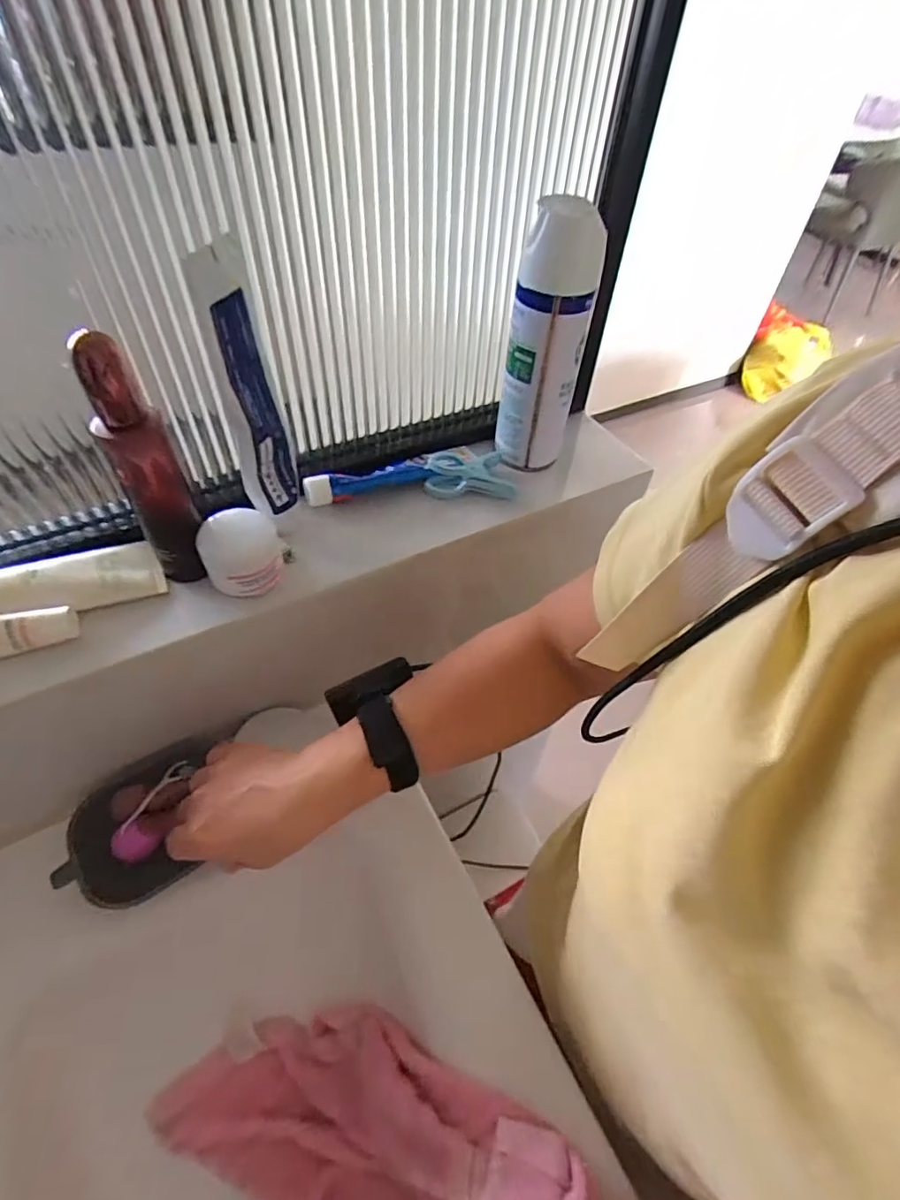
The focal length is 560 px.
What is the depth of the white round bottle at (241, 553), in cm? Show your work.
Opposite edges: (196, 545), (286, 545)
Actual size: about 7.1 cm
Size in the image = 286 - 196 = 90 px
Distance = focal length * actual size / size in the image = 560 * 7.1 / 90 = 44.2 cm
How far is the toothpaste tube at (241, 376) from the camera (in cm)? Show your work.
Opposite edges: (207, 245), (279, 518)
Actual size: about 20.5 cm
Size in the image = sqrt((279 - 207)^2 + (518 - 245)^2) = 282 px
Distance = focal length * actual size / size in the image = 560 * 20.5 / 282 = 40.7 cm
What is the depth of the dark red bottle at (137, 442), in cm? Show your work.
Opposite edges: (77, 333), (205, 577)
Actual size: about 19.2 cm
Size in the image = sqrt((205 - 77)^2 + (577 - 333)^2) = 276 px
Distance = focal length * actual size / size in the image = 560 * 19.2 / 276 = 39.0 cm
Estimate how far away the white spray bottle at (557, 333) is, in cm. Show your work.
Opposite edges: (574, 194), (521, 470)
Actual size: about 24.4 cm
Size in the image = sqrt((574 - 521)^2 + (470 - 194)^2) = 281 px
Distance = focal length * actual size / size in the image = 560 * 24.4 / 281 = 48.6 cm
